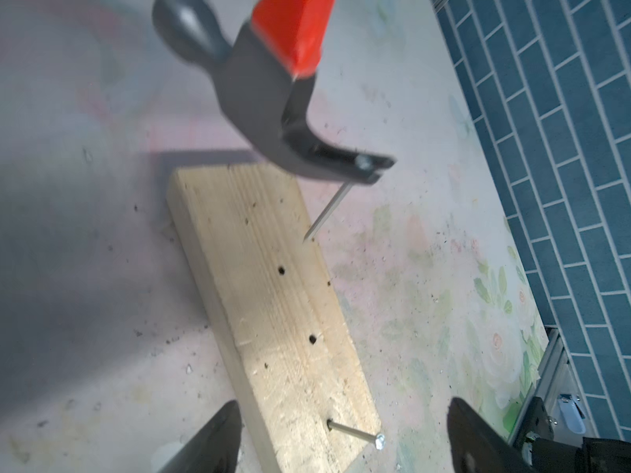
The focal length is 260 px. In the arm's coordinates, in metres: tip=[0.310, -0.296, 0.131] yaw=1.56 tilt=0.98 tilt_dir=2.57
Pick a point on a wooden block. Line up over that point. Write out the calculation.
Wooden block: at (238, 207)
Where the gripper would land: (260, 381)
Gap right in the image ≈ -0.025 m
Gap up in the image ≈ 0.096 m
Image right, in the arm's axes = (cos(yaw), sin(yaw)) = (cos(1.56), sin(1.56)) = (0.011, 1.000)
Image up, in the arm's axes = (-sin(yaw), cos(yaw)) = (-1.000, 0.011)
Move = gap right * image right + gap up * image up = -0.025 * (0.011, 1.000) + 0.096 * (-1.000, 0.011) = (-0.096, -0.024) m
Target = tip + move = (0.310, -0.296) + (-0.096, -0.024) = (0.214, -0.320) m
Length of the move = sqrt((-0.096)^2 + (-0.024)^2) = 0.099 m
Lined up before the move (within 0.02 m)? 0.099 >= 0.02, so no
